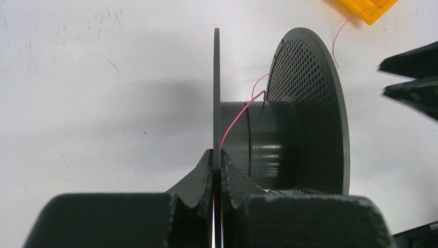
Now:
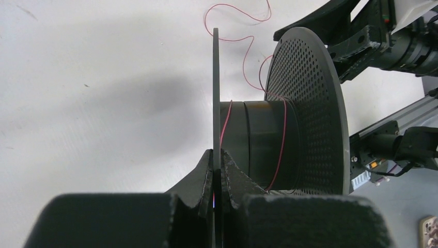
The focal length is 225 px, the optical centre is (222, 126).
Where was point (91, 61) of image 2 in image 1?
[154, 110]
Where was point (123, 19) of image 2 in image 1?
[189, 75]
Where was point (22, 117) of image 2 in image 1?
[87, 153]
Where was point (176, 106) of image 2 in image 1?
hidden
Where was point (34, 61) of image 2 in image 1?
[108, 105]
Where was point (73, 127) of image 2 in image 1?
[126, 170]
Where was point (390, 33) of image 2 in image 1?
out of view
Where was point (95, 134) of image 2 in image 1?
[144, 179]
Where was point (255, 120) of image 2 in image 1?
moved
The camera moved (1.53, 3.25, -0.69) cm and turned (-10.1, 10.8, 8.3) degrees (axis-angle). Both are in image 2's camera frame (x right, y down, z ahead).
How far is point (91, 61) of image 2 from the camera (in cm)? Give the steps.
Same point in image 1: (154, 110)
Lens distortion: small
With the camera's turn undone = (154, 110) rotated by (10.1, -10.8, -8.3) degrees = (97, 81)
Disparity in y = 81 - 61 = 20 px
Pixels from centre = 81 - 126 = -45 px
Depth = (focal length × move down - pixels from centre × move ahead) / disparity = (225 × 3.25 - (-45) × (-0.69)) / 20 = (731.25 - 31.05) / 20 = 700.2 / 20 = 35.0 cm
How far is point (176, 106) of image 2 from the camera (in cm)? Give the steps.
Same point in image 1: hidden, so can't triangulate
Estimated depth ≈ 39.0 cm
